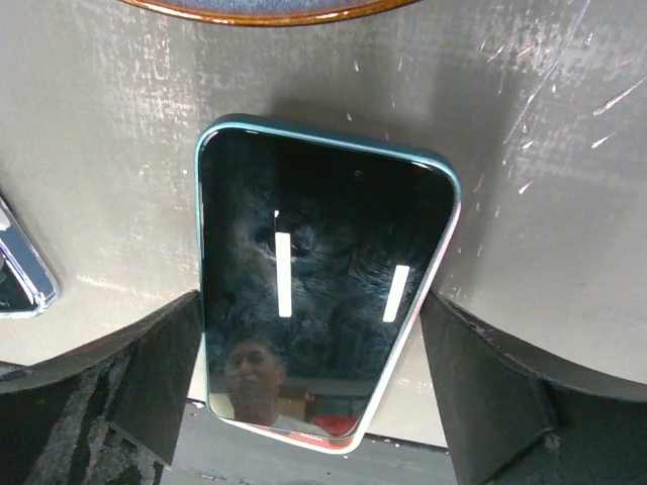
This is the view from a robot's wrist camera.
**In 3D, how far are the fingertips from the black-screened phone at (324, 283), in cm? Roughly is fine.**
About 3 cm.

